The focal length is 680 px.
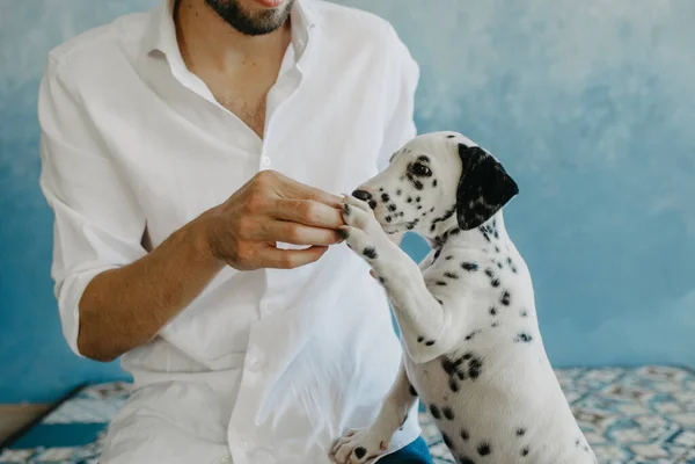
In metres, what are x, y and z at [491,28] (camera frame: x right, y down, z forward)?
(0.49, -0.70, 2.32)

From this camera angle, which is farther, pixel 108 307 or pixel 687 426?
pixel 687 426

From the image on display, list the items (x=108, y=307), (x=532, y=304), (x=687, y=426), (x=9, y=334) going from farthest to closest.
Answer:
(x=9, y=334), (x=687, y=426), (x=108, y=307), (x=532, y=304)

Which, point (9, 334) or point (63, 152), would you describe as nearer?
point (63, 152)

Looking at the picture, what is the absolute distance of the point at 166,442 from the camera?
104 cm

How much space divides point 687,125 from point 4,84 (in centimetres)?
236

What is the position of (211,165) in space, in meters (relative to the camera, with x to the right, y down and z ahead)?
(-0.23, -0.11, 1.16)

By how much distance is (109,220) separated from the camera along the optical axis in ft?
3.83

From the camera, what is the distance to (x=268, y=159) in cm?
114

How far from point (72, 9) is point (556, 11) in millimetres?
1628

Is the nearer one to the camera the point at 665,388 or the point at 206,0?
the point at 206,0

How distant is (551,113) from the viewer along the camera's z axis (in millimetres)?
2373

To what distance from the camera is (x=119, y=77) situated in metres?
1.19

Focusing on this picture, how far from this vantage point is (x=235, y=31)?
3.99 ft

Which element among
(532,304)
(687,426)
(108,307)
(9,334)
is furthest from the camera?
(9,334)

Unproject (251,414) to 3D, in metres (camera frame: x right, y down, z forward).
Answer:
(-0.15, 0.29, 1.07)

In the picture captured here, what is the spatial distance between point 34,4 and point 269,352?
5.70 feet

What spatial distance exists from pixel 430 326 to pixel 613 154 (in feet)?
6.30

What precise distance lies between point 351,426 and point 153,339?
36 cm

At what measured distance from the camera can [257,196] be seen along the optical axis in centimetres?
81

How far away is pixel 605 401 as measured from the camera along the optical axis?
219cm

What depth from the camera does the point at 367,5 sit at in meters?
2.31

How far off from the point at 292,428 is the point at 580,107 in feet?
5.72
